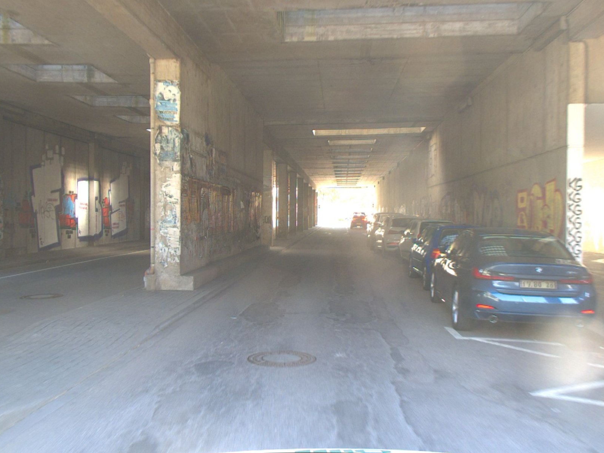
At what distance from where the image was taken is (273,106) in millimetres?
21028

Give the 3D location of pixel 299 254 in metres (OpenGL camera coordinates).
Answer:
(-0.10, -1.04, -23.60)

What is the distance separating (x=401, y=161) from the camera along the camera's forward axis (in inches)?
1614

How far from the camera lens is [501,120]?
15746 mm

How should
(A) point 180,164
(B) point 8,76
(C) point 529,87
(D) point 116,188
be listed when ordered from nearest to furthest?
1. (A) point 180,164
2. (C) point 529,87
3. (B) point 8,76
4. (D) point 116,188

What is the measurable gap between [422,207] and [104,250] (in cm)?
1515

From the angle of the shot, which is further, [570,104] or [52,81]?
[52,81]

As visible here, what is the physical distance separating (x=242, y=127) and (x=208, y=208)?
5365 mm

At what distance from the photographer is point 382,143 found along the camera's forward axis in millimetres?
31155

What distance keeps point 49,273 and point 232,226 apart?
524 cm

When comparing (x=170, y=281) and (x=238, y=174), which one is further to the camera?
(x=238, y=174)

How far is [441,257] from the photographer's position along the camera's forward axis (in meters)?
11.2

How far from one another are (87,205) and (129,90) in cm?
1184

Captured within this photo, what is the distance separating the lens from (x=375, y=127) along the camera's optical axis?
25117 millimetres

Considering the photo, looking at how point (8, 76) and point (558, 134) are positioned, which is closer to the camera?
point (558, 134)

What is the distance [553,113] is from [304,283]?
642cm

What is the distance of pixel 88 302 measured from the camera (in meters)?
11.1

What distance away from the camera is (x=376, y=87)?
1819 centimetres

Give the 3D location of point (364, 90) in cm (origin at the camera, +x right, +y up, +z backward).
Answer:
(190, 395, -1852)

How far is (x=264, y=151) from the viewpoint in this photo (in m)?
27.5

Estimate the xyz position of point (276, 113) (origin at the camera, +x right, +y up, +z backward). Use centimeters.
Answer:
(-94, 399, -2254)

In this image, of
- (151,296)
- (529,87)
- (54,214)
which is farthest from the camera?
(54,214)

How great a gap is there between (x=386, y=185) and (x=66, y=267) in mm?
39413
